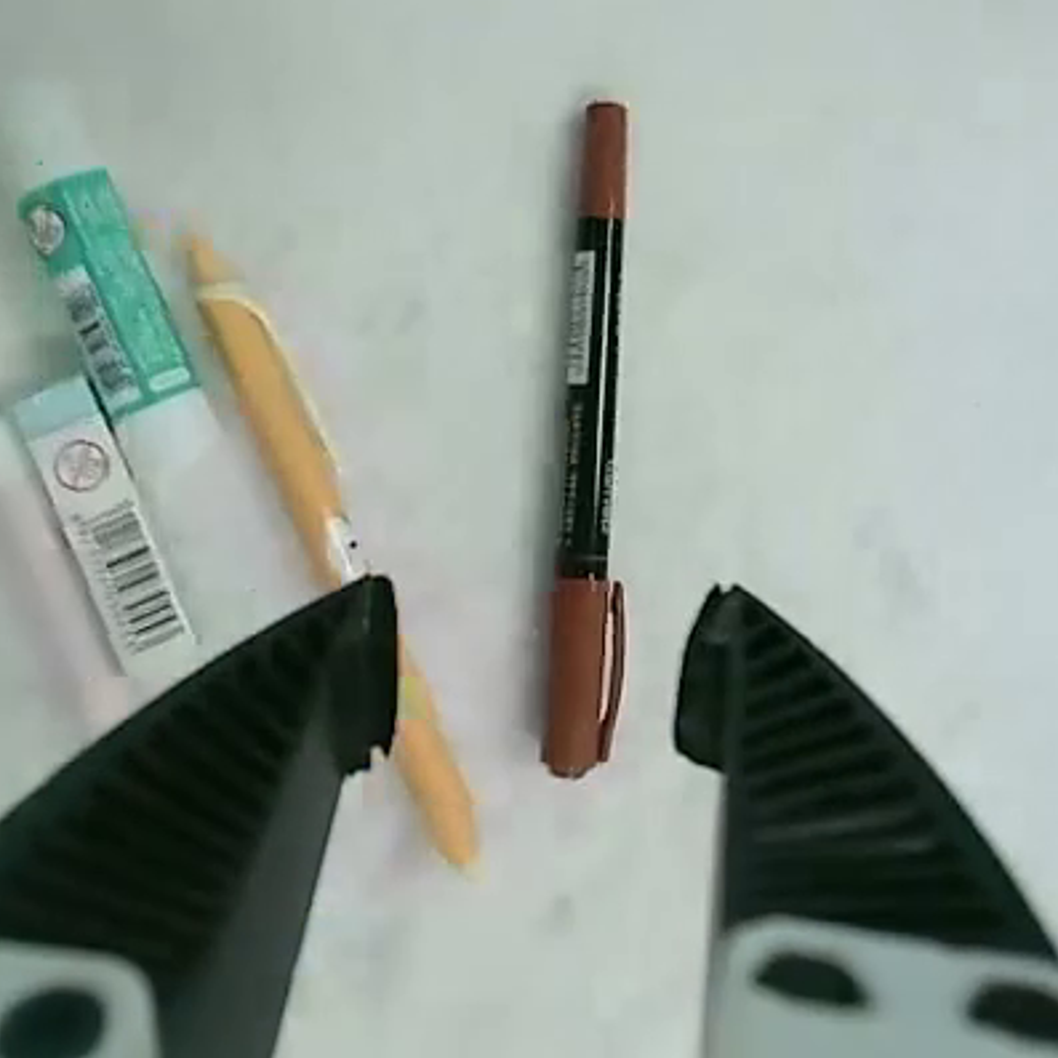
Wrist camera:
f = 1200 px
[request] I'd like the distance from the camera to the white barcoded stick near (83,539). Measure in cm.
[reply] 25.6 cm.
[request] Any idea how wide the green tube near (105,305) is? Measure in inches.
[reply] 0.8 in.
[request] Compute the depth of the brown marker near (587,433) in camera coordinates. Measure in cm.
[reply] 26.6 cm.
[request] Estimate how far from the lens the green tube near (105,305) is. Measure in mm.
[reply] 251 mm.
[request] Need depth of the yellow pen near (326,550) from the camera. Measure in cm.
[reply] 25.9 cm.
